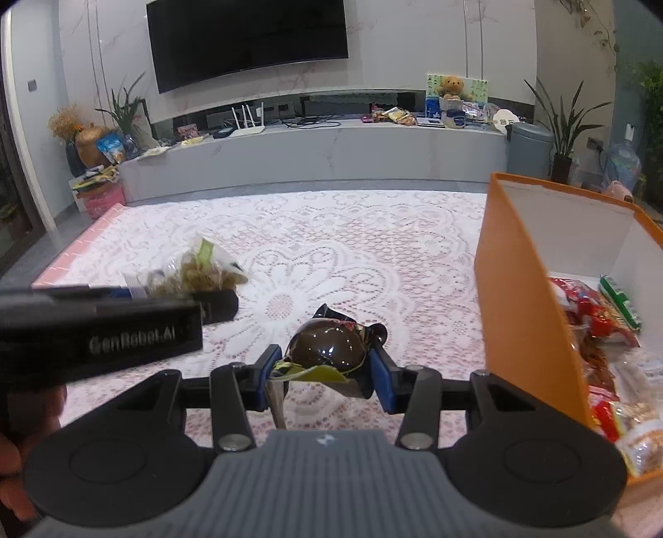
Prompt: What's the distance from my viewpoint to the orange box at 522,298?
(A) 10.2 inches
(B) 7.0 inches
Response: (B) 7.0 inches

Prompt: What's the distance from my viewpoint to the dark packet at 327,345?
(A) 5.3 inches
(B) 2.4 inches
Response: (A) 5.3 inches

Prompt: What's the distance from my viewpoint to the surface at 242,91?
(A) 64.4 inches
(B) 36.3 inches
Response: (A) 64.4 inches

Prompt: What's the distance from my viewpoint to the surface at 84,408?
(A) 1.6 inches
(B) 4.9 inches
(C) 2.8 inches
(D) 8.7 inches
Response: (D) 8.7 inches

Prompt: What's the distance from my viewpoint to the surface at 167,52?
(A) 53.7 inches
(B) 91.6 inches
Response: (A) 53.7 inches

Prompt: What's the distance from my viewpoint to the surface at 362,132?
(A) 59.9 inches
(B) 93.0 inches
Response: (A) 59.9 inches

